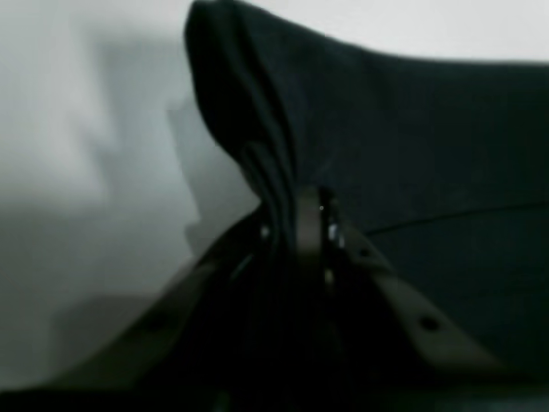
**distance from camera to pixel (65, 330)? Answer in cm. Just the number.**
16.2

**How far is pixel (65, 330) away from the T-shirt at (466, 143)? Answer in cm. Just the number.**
22.0

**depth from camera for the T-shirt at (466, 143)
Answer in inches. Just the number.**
5.7

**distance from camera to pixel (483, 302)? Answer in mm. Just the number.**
138

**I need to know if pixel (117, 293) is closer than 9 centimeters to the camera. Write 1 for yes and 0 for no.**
0

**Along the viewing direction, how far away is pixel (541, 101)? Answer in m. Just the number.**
0.145

